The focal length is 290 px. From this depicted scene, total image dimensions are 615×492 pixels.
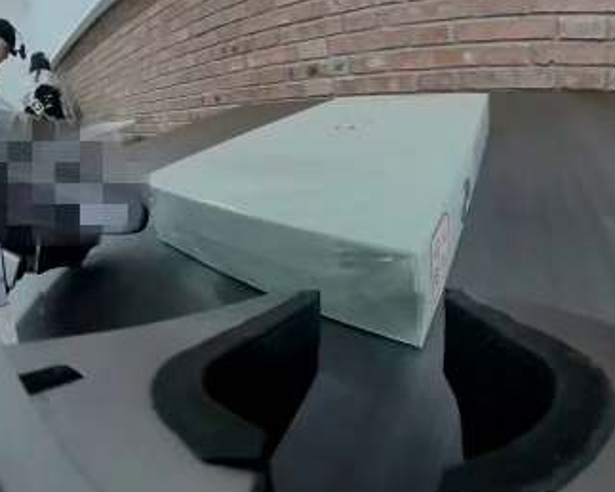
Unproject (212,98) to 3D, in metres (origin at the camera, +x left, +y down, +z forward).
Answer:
(0.425, -0.581, 1.104)

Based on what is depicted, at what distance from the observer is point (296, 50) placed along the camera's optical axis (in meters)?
0.755

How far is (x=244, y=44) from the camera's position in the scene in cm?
85.4

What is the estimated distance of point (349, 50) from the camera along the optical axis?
65.9 cm

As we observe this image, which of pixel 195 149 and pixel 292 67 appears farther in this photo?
pixel 292 67

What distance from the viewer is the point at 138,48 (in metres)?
1.264

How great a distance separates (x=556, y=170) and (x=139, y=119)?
2019 millimetres

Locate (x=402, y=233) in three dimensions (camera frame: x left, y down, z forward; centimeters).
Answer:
(-3.7, -0.4, 11.1)

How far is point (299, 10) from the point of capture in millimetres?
664

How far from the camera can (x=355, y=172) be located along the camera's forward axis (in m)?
0.144

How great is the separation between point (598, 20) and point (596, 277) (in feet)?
2.150

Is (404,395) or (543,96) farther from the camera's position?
(543,96)

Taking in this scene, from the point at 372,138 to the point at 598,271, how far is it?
16.9cm

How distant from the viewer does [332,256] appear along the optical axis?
0.413ft

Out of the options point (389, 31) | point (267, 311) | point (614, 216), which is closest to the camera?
point (267, 311)

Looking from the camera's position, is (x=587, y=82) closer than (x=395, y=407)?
No

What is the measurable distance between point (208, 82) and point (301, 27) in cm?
53.9

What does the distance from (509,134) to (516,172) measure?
0.125 meters

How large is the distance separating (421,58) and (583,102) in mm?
401

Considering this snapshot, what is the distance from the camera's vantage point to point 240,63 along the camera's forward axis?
2.994 feet

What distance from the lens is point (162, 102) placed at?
4.438 ft

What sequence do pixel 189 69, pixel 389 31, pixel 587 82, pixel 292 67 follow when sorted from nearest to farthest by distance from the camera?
pixel 587 82 → pixel 389 31 → pixel 292 67 → pixel 189 69

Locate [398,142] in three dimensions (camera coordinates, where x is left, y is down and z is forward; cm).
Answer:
(-5.5, -6.2, 16.2)
